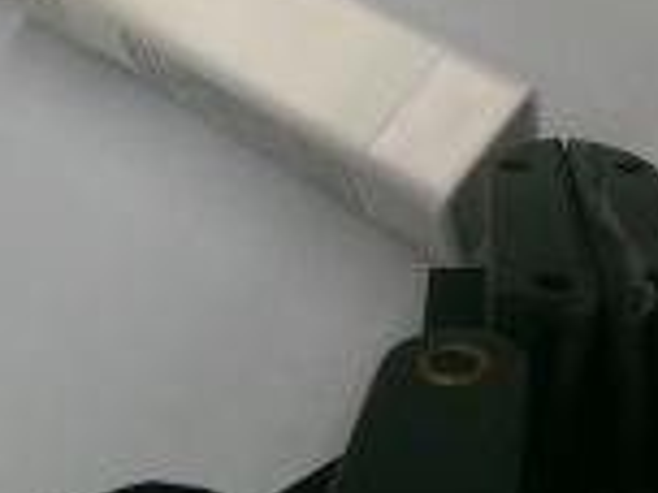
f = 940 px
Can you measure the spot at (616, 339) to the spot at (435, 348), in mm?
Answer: 17mm
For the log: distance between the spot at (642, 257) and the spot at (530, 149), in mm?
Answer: 28mm
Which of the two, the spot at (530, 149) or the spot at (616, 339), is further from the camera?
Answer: The spot at (530, 149)
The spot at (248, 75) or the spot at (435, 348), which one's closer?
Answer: The spot at (435, 348)
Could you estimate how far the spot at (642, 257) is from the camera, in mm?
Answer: 79mm
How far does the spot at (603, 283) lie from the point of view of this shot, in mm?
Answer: 80mm
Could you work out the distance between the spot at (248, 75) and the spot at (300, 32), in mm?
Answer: 9mm
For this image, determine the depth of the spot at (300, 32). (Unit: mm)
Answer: 121mm
